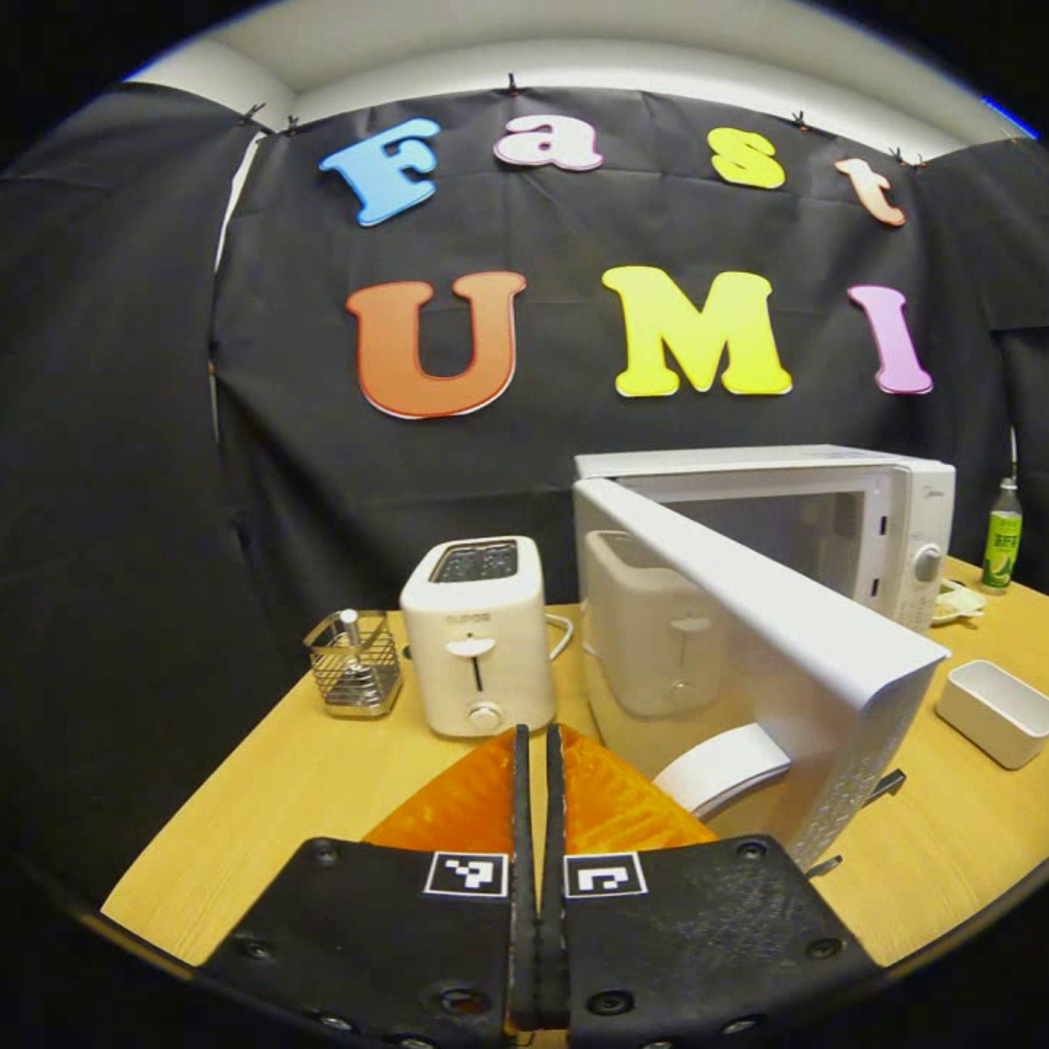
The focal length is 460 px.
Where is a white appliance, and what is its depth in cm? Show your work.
Pixel: (475, 584)
Opposite edges: (408, 644), (547, 630)
Size in pixels = √((547 - 408)² + (644 - 630)²) = 140 px
Physical size ≈ 11.3 cm
Distance = focal length · physical size / size in pixels = 460 · 11.3 / 140 = 37.1 cm
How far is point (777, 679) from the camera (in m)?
0.11
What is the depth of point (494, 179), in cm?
63.9
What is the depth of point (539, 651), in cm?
37.6
